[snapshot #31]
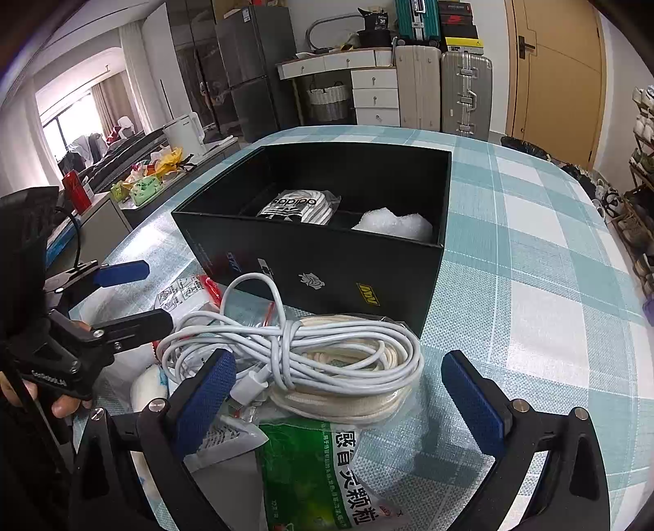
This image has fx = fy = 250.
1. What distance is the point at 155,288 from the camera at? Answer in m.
Depth: 0.205 m.
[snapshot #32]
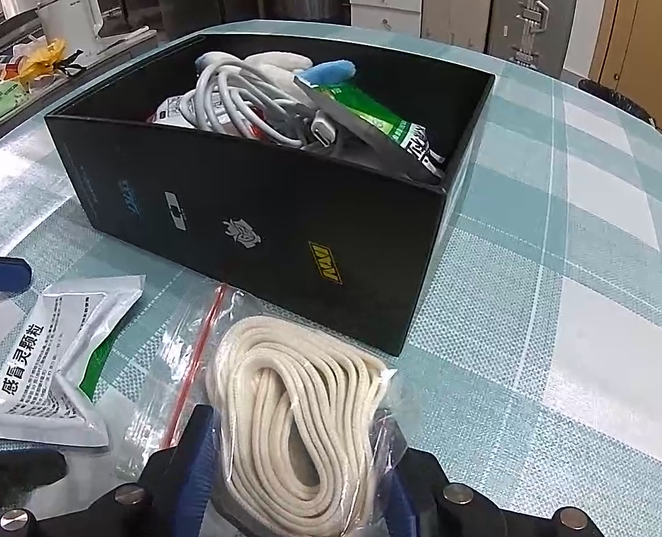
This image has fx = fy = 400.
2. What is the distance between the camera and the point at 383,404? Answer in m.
About 0.112 m.
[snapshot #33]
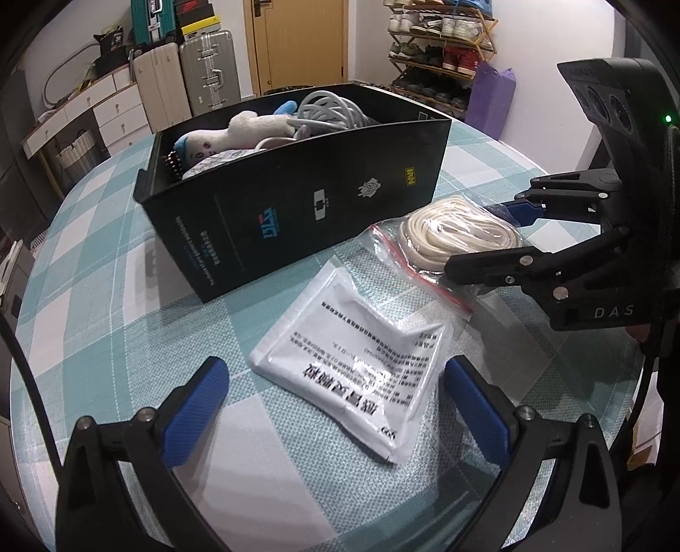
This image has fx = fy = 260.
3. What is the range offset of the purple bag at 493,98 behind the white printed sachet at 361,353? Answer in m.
by 0.749 m
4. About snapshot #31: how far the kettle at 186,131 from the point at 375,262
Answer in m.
About 1.171 m.
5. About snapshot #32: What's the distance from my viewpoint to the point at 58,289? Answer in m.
Around 0.158 m.
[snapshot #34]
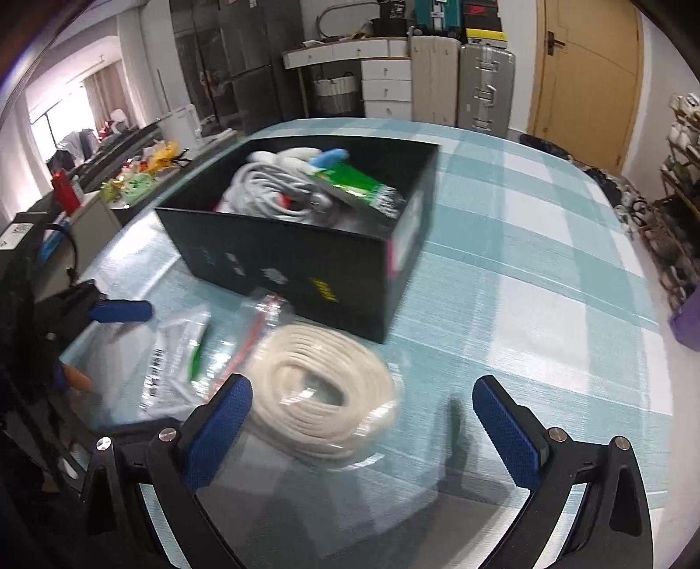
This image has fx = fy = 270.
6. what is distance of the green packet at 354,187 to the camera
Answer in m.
About 0.146 m from the camera.
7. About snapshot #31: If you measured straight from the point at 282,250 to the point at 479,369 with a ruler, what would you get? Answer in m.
0.130 m
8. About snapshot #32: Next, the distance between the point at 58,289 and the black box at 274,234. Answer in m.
Best guess: 0.113 m.
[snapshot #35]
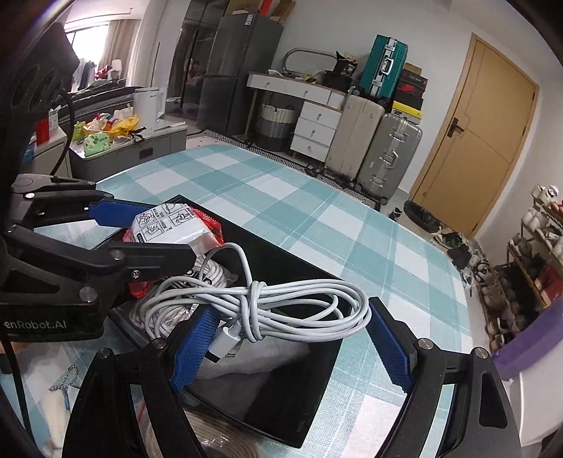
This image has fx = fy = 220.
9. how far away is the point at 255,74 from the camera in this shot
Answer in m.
Depth: 1.536 m.
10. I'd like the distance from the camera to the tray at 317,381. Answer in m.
0.104 m from the camera.
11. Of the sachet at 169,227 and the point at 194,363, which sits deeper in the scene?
The sachet at 169,227 sits farther back.
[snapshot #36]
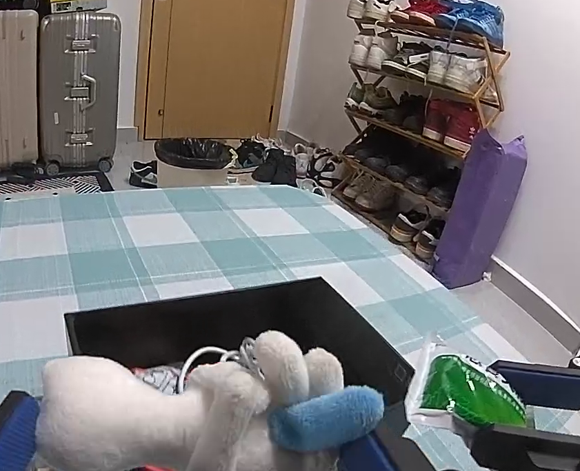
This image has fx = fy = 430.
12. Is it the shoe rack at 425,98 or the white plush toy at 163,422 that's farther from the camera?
The shoe rack lies farther out.
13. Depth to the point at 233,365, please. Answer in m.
The point at 233,365 sits about 0.102 m away.
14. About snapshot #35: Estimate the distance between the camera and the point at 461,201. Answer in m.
1.692 m.
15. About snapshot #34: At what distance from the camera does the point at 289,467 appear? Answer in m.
That's 0.111 m.
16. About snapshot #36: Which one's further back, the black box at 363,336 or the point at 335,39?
The point at 335,39 is the farther one.
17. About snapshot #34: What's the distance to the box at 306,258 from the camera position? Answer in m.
Close to 0.119 m.
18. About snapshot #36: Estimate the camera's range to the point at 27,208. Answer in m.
Depth: 0.452 m.
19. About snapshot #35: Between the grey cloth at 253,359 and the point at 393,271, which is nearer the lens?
That would be the grey cloth at 253,359.
